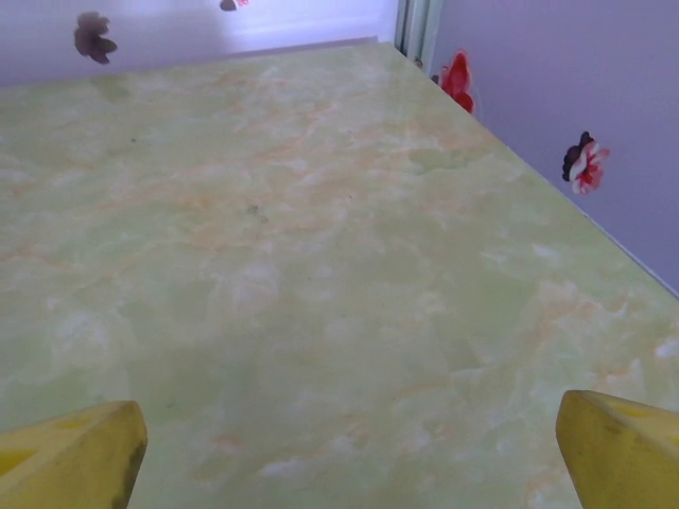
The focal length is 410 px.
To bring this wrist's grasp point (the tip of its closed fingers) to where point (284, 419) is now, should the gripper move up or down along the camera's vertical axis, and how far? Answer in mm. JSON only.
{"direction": "down", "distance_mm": 28}

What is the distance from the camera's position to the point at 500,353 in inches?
7.24

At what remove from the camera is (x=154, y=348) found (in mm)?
181

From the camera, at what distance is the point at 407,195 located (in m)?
0.259

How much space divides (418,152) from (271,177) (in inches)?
4.16

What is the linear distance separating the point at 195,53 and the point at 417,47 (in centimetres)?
23.3

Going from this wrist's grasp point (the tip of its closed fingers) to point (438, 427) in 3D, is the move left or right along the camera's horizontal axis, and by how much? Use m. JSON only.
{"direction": "right", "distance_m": 0.036}

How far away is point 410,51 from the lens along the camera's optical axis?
1.480ft

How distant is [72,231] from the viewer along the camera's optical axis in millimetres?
228

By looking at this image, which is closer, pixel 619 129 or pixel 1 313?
pixel 1 313

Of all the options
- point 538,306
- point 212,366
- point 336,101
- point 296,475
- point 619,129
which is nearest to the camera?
point 296,475

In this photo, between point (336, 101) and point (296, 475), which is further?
point (336, 101)

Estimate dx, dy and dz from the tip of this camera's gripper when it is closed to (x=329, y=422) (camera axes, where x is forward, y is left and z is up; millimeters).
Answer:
(69, 7, -29)

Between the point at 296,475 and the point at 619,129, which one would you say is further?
the point at 619,129

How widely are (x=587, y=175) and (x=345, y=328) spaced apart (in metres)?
0.245

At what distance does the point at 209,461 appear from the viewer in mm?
150

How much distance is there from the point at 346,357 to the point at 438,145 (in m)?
0.184

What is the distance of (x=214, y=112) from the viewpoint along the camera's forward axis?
1.053 ft

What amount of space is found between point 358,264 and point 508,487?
0.118m

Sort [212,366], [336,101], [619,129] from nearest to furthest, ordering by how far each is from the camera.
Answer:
[212,366]
[619,129]
[336,101]

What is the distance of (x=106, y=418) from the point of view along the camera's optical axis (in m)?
0.081

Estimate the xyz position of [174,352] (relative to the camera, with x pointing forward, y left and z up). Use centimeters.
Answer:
(18.0, 7.3, -4.3)

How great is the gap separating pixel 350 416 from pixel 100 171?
0.737ft

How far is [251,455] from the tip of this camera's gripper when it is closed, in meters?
0.079

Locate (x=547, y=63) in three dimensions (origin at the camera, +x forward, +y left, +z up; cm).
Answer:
(32.4, -16.3, 15.2)

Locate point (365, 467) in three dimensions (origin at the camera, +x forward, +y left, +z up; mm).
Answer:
(151, -8, -78)

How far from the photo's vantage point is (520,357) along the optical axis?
0.183 m
